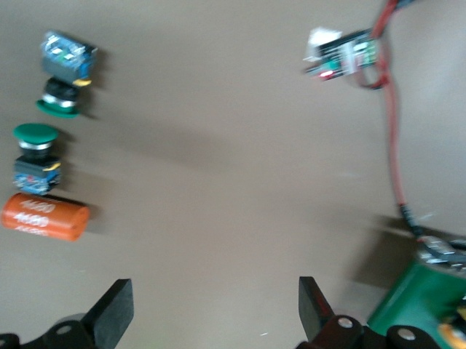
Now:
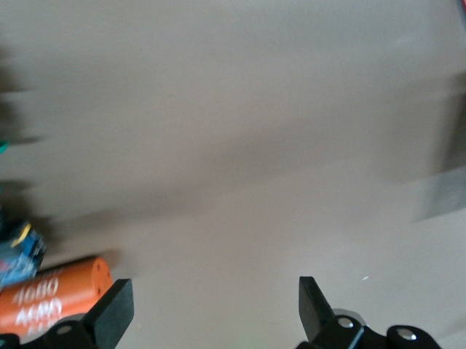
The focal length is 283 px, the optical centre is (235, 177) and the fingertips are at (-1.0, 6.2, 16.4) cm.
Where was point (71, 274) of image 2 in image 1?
[63, 207]
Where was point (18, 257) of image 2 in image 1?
[42, 178]
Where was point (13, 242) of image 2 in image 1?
[45, 168]
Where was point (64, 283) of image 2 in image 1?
[56, 210]
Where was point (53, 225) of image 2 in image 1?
[72, 171]
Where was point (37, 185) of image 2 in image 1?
[79, 142]
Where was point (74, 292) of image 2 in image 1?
[58, 219]
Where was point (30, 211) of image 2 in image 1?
[64, 156]
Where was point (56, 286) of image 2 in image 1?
[50, 209]
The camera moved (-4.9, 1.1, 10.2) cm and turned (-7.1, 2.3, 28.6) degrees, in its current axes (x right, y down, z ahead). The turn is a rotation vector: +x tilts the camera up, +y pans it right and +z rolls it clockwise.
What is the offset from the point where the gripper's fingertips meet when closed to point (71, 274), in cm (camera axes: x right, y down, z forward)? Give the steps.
Same point in image 1: (63, 207)
Lens distortion: small
With the camera's turn undone = (63, 207) rotated by (7.1, -2.3, -28.6) degrees = (79, 255)
Parallax in y = 255 - 274 = -19 px
Pixels from centre = 255 - 177 = 78 px
Depth = (focal length × move down - pixels from centre × move ahead) / parallax = (283 × 1.1 - 78 × 10.2) / (-19) = (311.3 - 795.6) / (-19) = -484.3 / (-19) = 25.5 cm
Right of the camera = (x - centre x) × depth / focal length = (71 - 235) × 25.5 / 283 = -14.8 cm
Down from the camera = (y - centre y) × depth / focal length = (274 - 177) × 25.5 / 283 = 8.7 cm
Offset = (right, down, depth) - fingertips = (-14.8, 8.7, 25.5) - (-1.0, 6.2, 16.4) = (-13.8, 2.5, 9.1) cm
Is that point where the fingertips would close? no
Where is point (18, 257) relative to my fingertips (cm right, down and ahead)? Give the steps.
Same point in image 1: (42, 178)
Lens distortion: small
With the camera's turn undone = (42, 178) rotated by (7.1, -2.3, -28.6) degrees = (44, 241)
Parallax in x = 44 - 18 = 26 px
Pixels from centre = 44 - 235 = -191 px
Depth = (focal length × move right - pixels from centre × move ahead) / parallax = (283 × (-4.9) - (-191) × 10.2) / 26 = (-1386.7 - (-1948.2)) / 26 = 561.5 / 26 = 21.6 cm
Right of the camera ≈ -16.8 cm
Down from the camera ≈ 6.1 cm
Offset = (right, down, depth) - fingertips = (-16.8, 6.1, 21.6) - (-1.0, 6.2, 16.4) = (-15.8, -0.1, 5.2) cm
Is that point where the fingertips would close? no
